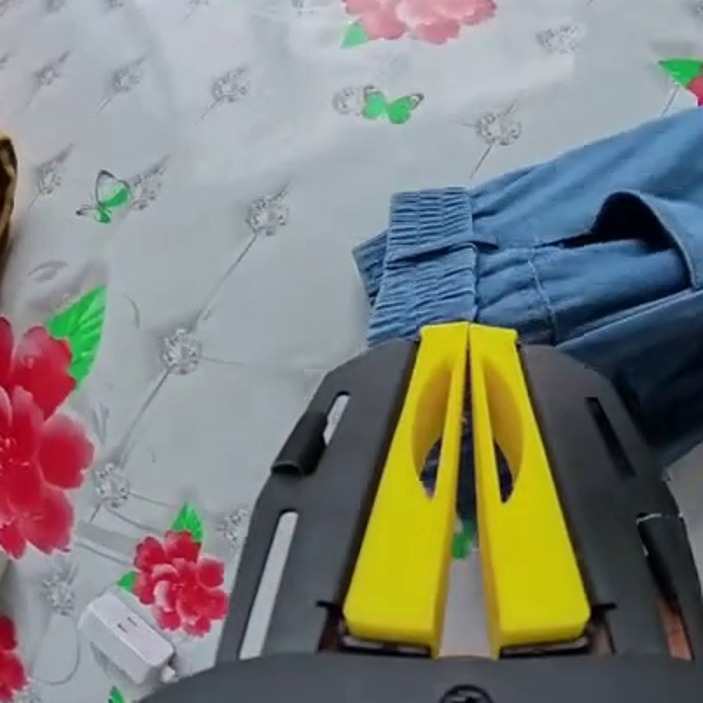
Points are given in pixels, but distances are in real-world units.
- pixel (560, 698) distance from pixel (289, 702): 3 centimetres.
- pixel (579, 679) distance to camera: 5 centimetres.
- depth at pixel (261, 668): 6 centimetres.
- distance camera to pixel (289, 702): 5 centimetres.
